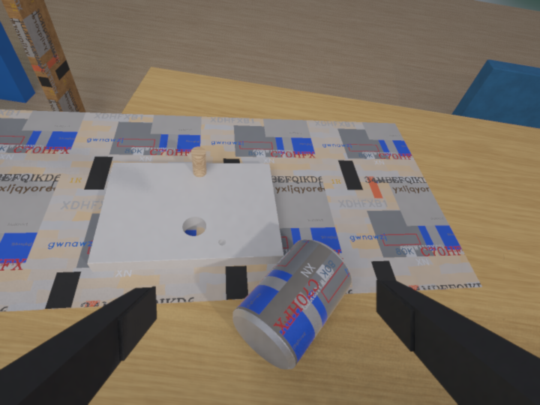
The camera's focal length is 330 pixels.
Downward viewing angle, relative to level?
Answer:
50 deg
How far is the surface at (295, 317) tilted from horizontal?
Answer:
22 deg
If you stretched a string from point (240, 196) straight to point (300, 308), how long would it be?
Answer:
18.5cm
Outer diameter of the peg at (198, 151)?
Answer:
1.8cm
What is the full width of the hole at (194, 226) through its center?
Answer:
2.8cm
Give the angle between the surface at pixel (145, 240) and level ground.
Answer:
0 deg
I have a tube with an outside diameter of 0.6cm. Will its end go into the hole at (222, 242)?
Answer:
yes
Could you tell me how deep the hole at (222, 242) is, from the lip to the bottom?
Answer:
0.5cm
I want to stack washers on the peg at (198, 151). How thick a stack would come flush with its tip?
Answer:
3.8cm
